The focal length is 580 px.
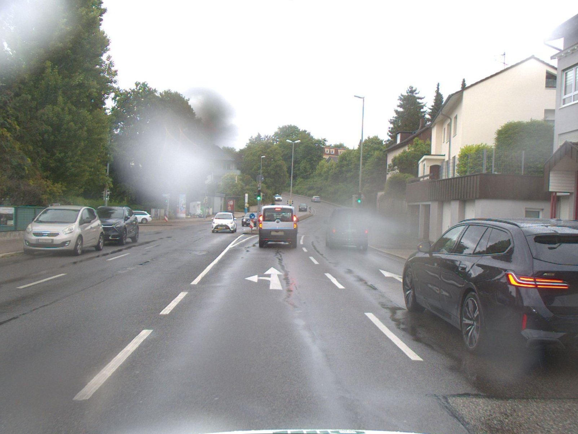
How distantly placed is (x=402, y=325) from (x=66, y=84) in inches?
1064

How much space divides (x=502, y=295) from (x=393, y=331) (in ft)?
7.77

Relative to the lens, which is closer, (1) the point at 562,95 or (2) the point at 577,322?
(2) the point at 577,322

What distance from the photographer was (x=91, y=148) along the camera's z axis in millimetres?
32970

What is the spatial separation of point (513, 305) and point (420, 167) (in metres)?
46.8

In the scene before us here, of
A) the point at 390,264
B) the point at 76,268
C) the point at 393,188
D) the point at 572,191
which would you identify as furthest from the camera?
the point at 393,188

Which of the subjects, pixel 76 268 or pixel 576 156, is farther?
pixel 576 156

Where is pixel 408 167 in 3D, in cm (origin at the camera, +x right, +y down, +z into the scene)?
(1107, -438, 5420)

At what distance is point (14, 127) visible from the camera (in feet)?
85.1

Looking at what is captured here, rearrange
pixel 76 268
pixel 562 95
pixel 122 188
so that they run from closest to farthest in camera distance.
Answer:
pixel 76 268 → pixel 562 95 → pixel 122 188

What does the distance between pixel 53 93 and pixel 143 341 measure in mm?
25948

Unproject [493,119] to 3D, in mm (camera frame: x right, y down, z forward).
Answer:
(13040, -5934, 37231)

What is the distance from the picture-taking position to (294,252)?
77.0ft

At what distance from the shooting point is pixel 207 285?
40.6ft

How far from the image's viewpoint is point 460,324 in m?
7.35

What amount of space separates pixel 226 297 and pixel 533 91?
32.8m

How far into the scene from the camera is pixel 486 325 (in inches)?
221

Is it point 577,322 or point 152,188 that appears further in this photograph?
point 152,188

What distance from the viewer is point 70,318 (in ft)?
27.3

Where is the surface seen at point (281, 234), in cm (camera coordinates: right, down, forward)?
(-34, 76, 2607)

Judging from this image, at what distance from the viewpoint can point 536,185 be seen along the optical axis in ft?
89.5

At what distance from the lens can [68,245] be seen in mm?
19013

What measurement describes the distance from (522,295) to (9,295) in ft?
29.2
